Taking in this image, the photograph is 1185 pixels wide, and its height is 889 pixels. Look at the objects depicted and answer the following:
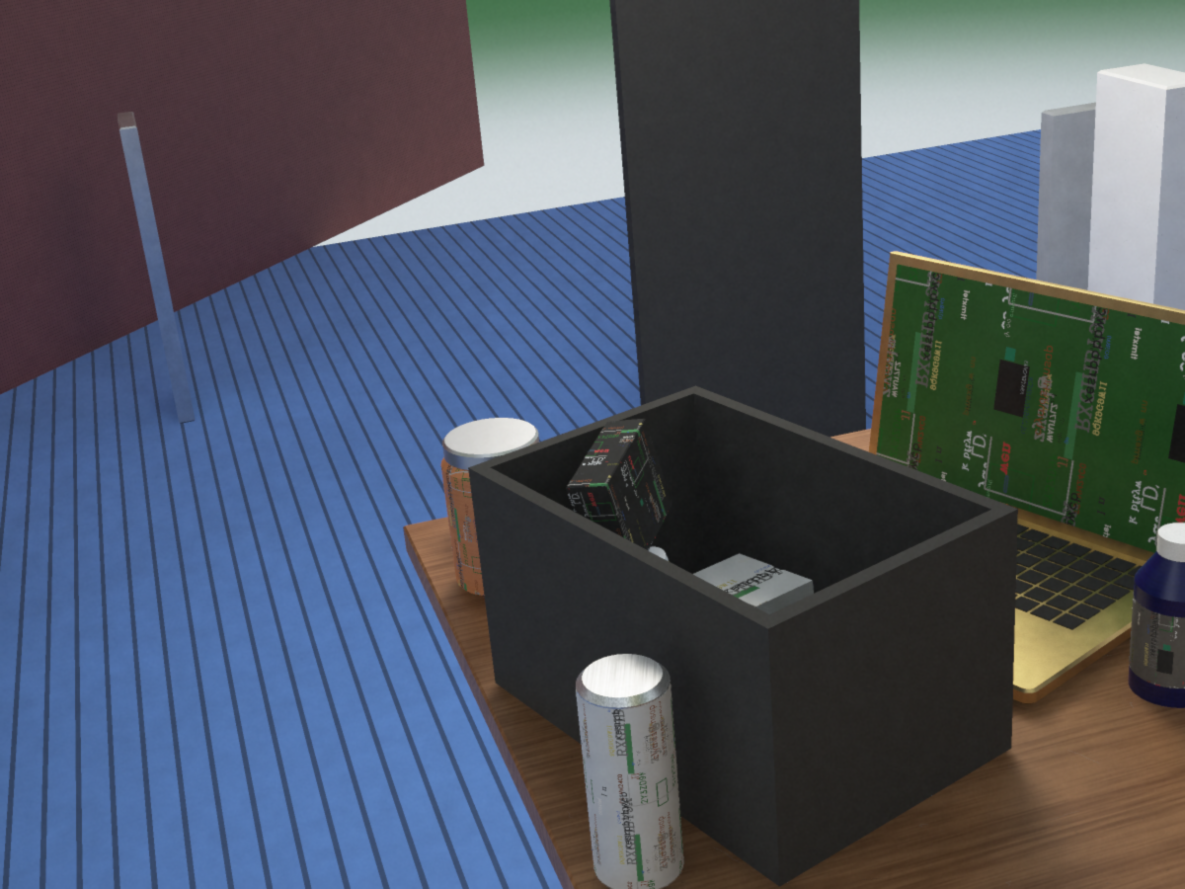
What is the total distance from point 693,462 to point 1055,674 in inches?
11.70

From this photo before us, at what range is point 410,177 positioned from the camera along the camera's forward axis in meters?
6.070

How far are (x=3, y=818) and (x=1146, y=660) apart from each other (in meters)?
2.050

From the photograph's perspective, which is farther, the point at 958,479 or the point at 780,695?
the point at 958,479

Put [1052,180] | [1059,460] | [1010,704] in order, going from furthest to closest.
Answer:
1. [1052,180]
2. [1059,460]
3. [1010,704]

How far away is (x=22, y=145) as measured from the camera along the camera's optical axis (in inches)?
172.42

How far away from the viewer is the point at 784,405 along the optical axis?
349.4 centimetres

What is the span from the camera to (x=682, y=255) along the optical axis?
3.289 metres

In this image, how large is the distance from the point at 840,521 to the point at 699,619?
209 millimetres

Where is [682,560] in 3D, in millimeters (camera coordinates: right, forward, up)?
(69, 1185, -88)

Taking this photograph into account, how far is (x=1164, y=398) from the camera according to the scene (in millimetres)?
1148

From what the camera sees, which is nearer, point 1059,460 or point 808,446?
point 808,446

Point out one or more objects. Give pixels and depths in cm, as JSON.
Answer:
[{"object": "laptop", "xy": [1041, 437], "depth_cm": 123.4}]

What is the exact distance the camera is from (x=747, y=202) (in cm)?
329.0

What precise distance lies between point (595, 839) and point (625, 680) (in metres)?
0.103

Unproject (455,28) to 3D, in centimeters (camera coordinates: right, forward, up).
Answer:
(-54.6, 623.0, 166.1)

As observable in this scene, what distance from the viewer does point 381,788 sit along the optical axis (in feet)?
8.250

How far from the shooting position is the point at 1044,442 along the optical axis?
48.53 inches
